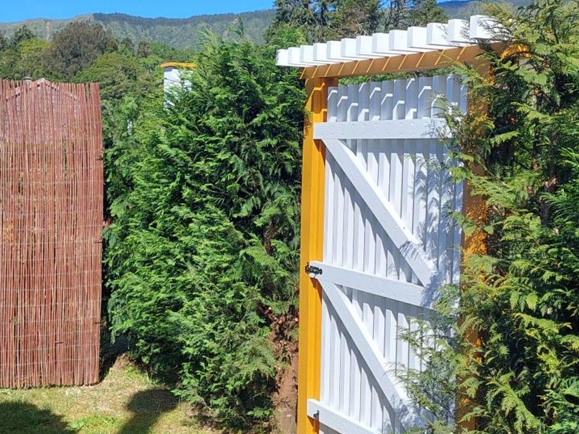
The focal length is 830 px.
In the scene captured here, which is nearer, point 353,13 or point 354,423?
point 354,423

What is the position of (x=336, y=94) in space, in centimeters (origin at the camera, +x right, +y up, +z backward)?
(24, 65, -448)

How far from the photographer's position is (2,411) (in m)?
5.62

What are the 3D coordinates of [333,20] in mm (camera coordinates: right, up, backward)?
(1843, 8472, -36220)

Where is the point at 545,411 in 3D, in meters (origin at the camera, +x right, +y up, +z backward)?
(0.90, -0.69, -3.04)

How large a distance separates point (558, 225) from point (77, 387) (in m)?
4.42

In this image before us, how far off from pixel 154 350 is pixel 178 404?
0.43 meters

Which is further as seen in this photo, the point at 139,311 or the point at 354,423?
the point at 139,311

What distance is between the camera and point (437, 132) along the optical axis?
3.64 m

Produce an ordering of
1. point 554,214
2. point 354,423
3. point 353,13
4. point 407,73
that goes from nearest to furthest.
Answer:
point 554,214, point 354,423, point 407,73, point 353,13

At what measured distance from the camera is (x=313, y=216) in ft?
15.2

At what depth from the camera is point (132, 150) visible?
635cm

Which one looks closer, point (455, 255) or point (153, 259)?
point (455, 255)

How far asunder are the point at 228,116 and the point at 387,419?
2012 mm

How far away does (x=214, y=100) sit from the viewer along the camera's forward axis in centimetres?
514

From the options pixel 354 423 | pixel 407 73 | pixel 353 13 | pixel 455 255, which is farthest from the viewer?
pixel 353 13

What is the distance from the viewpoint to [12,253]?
5.96 meters

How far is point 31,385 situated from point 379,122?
3681 mm

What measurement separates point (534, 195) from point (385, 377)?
136 cm

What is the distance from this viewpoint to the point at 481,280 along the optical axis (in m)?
3.30

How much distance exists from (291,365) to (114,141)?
260 centimetres

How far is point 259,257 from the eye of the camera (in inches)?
193

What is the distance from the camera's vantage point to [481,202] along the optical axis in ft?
11.1
